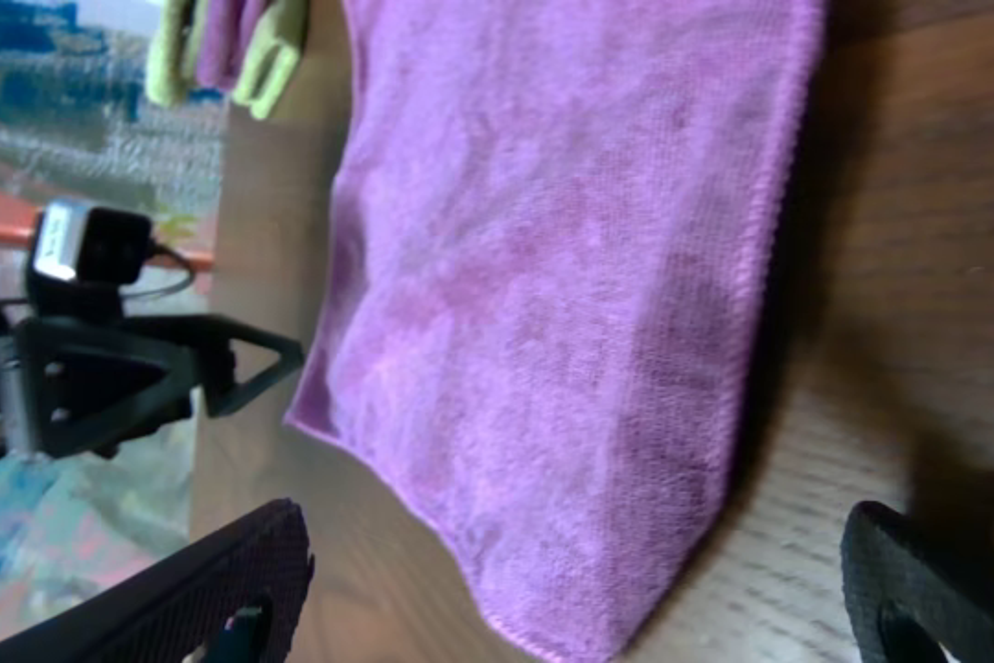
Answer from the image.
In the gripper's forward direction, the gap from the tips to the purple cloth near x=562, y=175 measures 101 millimetres.
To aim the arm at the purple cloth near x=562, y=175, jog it 2 millimetres to the left and 40 millimetres up.
